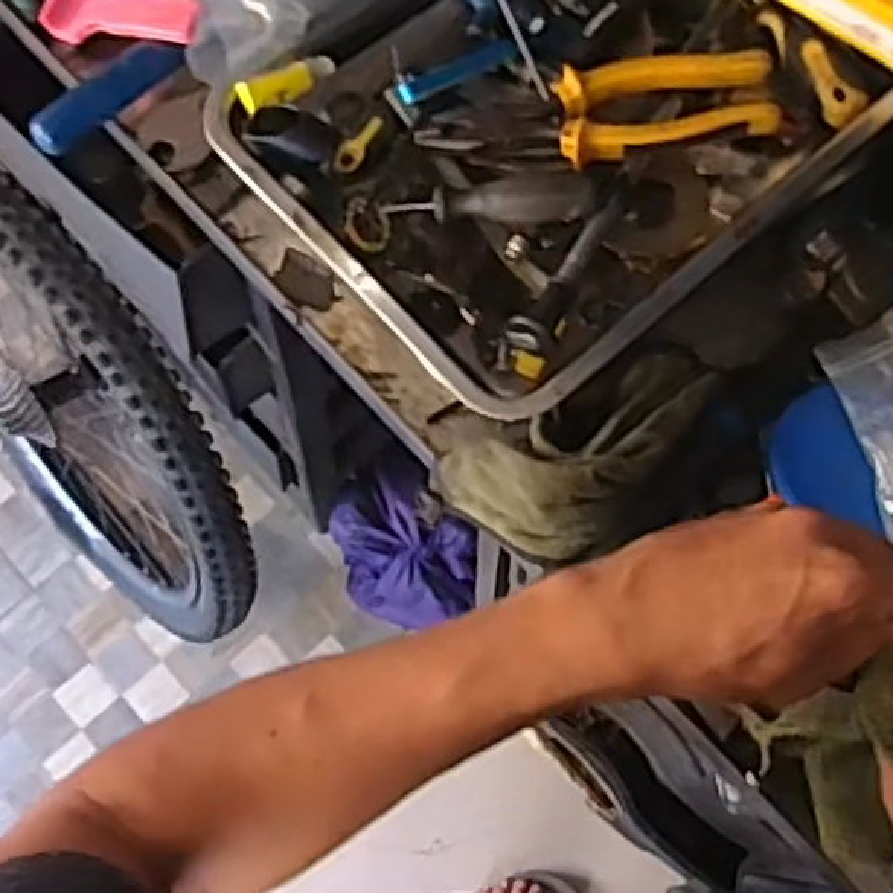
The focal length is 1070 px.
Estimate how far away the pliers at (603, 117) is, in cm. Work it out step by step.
Edges: (416, 140), (774, 86)
True span across the line of sight ≈ 21.6 cm
Span in the image = √((774 − 416)² + (140 − 86)²) = 362 px
Distance from the camera = focal length × true span ÷ span in the image = 1070 × 21.6 ÷ 362 = 63.8 cm
